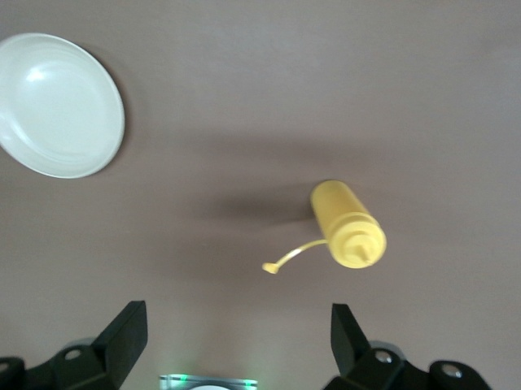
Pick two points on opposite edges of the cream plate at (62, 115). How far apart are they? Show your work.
True size ≈ 19.7 cm
Edges: (62, 39), (62, 177)
Apparent size = 177 − 39 = 138 px
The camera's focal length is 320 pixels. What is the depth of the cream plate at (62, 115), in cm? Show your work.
Depth = focal length × true size / apparent size = 320 × 19.7 / 138 = 45.7 cm
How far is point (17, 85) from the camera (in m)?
0.452
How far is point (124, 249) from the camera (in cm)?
54.6
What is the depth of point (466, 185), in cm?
50.2
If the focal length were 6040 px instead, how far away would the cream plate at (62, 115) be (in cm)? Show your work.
Depth = focal length × true size / apparent size = 6040 × 19.7 / 138 = 862.2 cm
